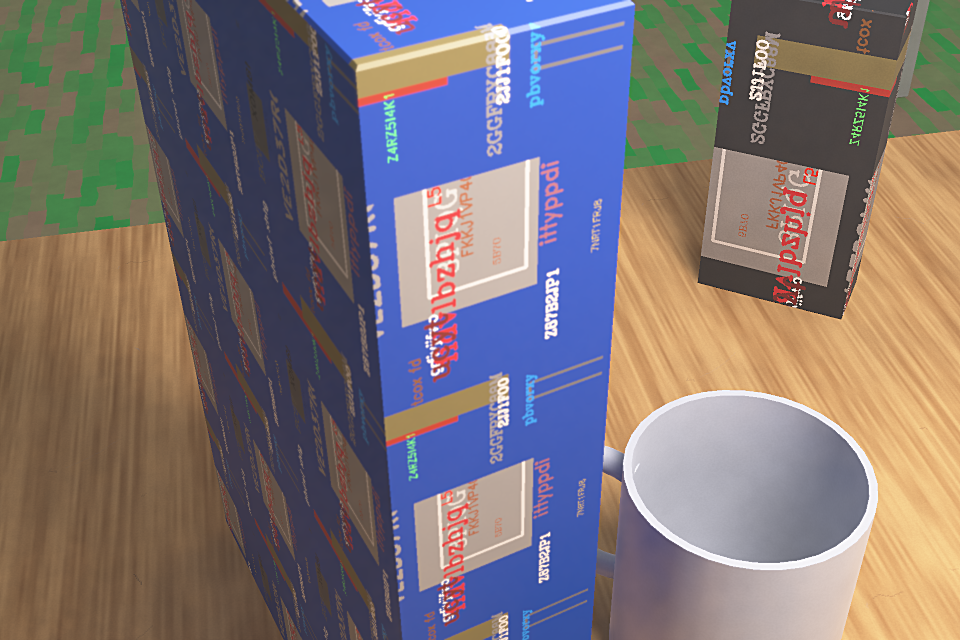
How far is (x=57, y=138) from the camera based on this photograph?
2.07 meters

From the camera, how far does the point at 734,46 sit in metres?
0.61

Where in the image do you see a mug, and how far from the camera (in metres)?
[737,508], 0.512 metres

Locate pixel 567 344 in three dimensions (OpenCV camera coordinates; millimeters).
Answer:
(20, 6, 282)

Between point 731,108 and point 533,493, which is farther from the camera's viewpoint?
point 731,108

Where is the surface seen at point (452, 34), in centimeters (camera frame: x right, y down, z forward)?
(-0.5, -5.2, 22.6)

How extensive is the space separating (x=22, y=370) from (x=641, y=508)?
0.37 meters

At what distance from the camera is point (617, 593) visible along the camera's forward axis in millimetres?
474

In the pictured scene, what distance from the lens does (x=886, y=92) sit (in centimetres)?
58.6

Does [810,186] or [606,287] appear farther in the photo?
[810,186]

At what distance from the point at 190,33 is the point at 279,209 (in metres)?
0.06

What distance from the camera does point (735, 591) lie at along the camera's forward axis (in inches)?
16.36

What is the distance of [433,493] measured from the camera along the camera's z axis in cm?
28.9

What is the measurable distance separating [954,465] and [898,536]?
2.30 inches

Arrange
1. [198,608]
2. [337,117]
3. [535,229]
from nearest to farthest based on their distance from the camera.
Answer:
[337,117] < [535,229] < [198,608]

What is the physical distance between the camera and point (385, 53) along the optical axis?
22.0 centimetres

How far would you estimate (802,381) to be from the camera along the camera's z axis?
2.072 ft
